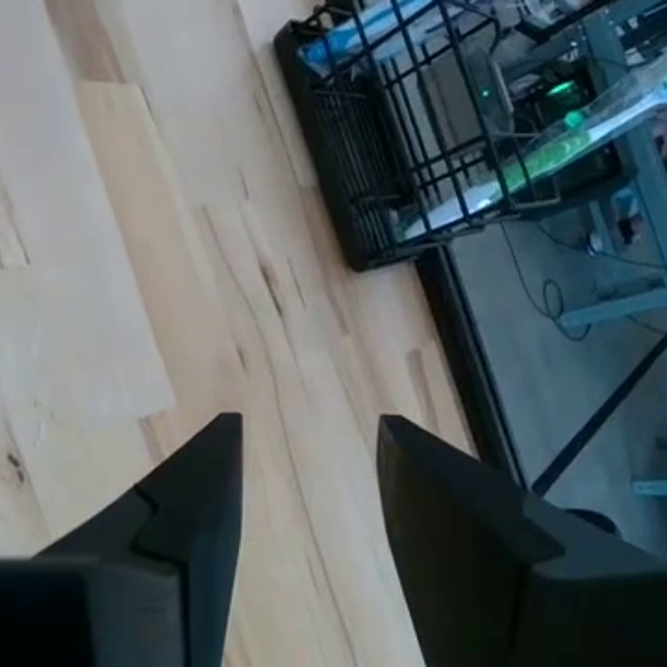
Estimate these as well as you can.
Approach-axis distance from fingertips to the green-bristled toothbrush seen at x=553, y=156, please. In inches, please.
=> ~9.7in
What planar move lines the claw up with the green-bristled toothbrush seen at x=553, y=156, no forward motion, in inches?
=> 6.0in right, then 1.2in up
